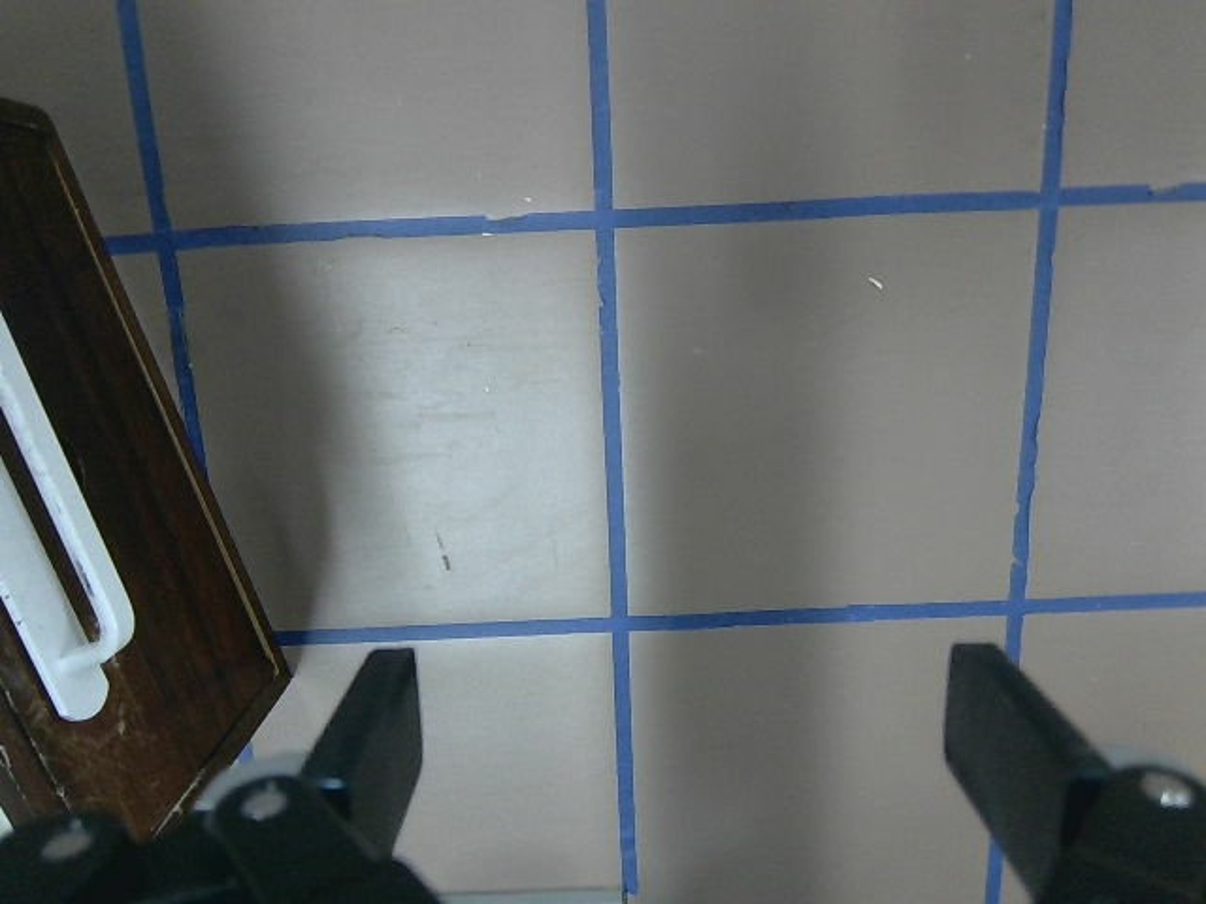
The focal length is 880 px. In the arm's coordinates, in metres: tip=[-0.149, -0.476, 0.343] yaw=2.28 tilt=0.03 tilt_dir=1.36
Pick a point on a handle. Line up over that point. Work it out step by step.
Handle: at (65, 658)
Spot straight below the gripper: (640, 376)
Error right in the picture ≈ -0.232 m
Error up in the picture ≈ -0.082 m
Picture right, in the arm's axes = (cos(yaw), sin(yaw)) = (cos(2.28), sin(2.28)) = (-0.651, 0.759)
Picture up, in the arm's axes = (-sin(yaw), cos(yaw)) = (-0.759, -0.651)
Move = error right × picture right + error up × picture up = -0.232 × (-0.651, 0.759) + (-0.082) × (-0.759, -0.651) = (0.213, -0.123) m
New position = tip + move = (-0.149, -0.476) + (0.213, -0.123) = (0.064, -0.599) m
Length of the move = √(0.213² + (-0.123)²) = 0.246 m
Lined up before moving (within 0.02 m)? 0.246 ≥ 0.02, so no
